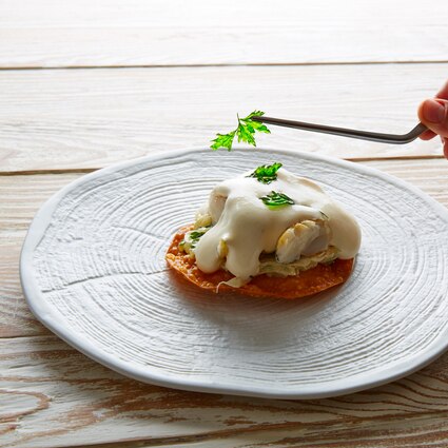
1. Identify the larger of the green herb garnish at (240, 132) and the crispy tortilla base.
the crispy tortilla base
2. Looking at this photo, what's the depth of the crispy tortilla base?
approximately 31.4 inches
